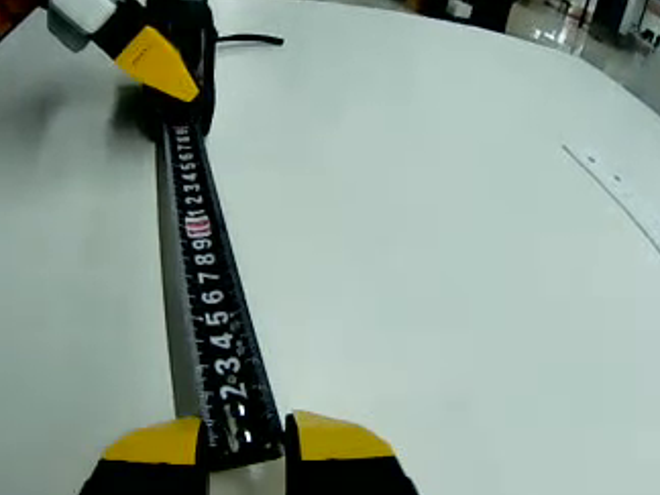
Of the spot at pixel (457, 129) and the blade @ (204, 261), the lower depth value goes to the blade @ (204, 261).
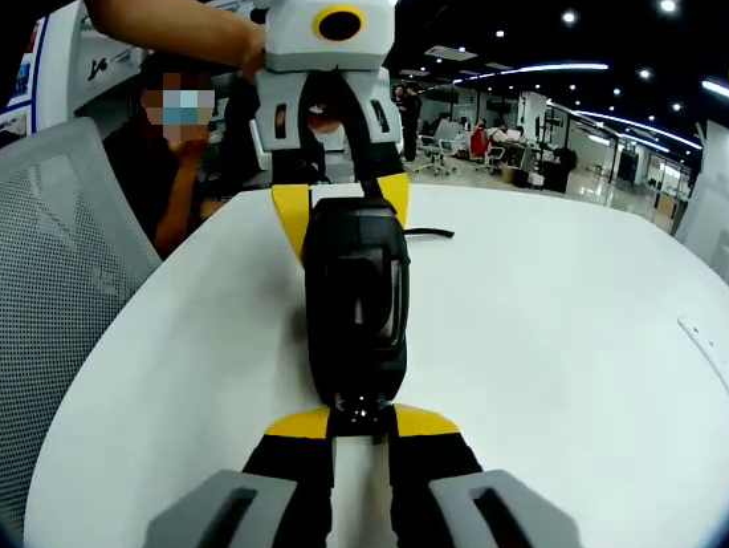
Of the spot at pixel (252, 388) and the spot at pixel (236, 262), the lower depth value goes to the spot at pixel (252, 388).
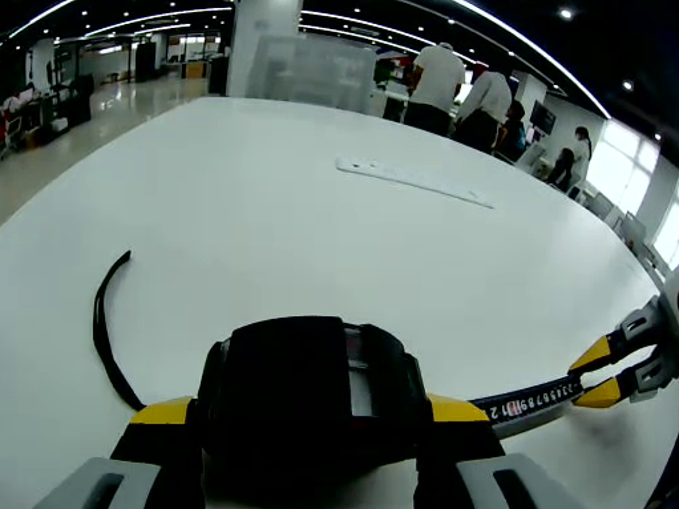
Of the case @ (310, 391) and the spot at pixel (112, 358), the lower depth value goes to the case @ (310, 391).
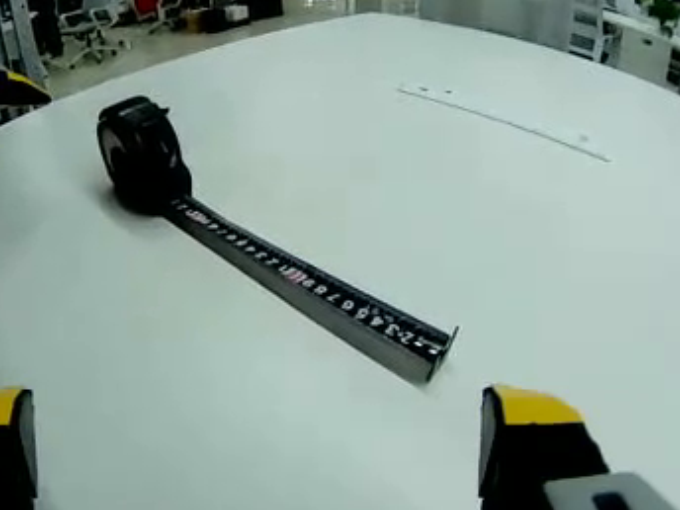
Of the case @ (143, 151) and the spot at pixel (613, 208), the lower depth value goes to the case @ (143, 151).
